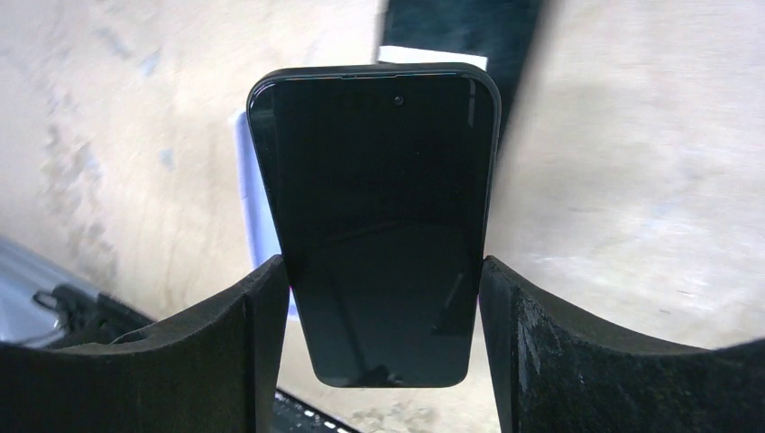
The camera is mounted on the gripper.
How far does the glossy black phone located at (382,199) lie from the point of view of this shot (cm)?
12.4cm.

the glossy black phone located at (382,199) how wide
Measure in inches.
2.8in.

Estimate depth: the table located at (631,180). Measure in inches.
7.1in.

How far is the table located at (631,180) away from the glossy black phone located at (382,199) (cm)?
12.8cm.

